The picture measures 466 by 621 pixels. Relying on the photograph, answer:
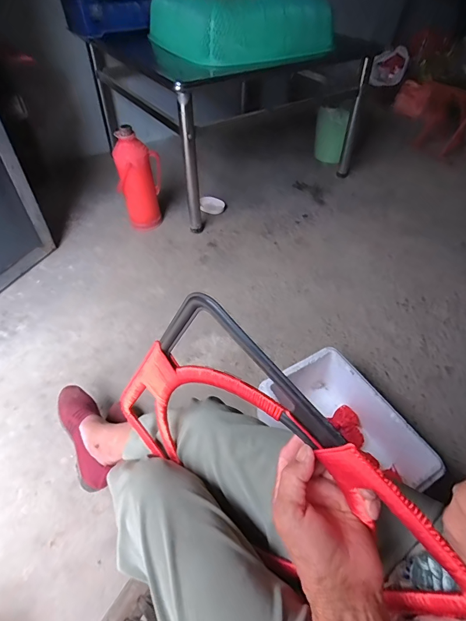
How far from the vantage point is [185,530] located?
1.185 ft

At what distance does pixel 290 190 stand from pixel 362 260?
1.920ft

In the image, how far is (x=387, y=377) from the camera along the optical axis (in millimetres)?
996

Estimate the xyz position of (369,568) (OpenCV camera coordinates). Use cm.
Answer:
(10.0, 18.9, 26.4)

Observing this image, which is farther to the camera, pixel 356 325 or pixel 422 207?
pixel 422 207

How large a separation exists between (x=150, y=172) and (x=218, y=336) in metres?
0.712

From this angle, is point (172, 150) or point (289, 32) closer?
point (289, 32)

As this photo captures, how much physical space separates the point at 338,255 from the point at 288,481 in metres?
1.222

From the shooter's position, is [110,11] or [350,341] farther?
[110,11]

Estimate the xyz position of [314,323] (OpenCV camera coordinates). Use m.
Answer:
(0.258, 0.042, 1.138)

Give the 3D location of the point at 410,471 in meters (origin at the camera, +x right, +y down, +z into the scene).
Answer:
(0.378, 0.343, 0.765)

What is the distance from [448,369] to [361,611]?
0.933m

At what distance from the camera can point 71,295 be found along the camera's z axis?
4.020 ft

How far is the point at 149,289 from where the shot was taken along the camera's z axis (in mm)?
1261

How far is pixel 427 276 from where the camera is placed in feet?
4.217

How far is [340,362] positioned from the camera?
859 mm

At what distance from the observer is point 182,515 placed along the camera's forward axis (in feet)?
1.218

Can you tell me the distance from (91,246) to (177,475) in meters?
1.207

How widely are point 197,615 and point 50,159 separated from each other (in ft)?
6.713

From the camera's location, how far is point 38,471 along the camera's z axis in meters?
0.816

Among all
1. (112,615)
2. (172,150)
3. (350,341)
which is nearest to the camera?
(112,615)

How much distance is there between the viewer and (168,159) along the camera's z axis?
2.439m

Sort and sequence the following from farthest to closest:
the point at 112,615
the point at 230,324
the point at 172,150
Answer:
the point at 172,150, the point at 112,615, the point at 230,324
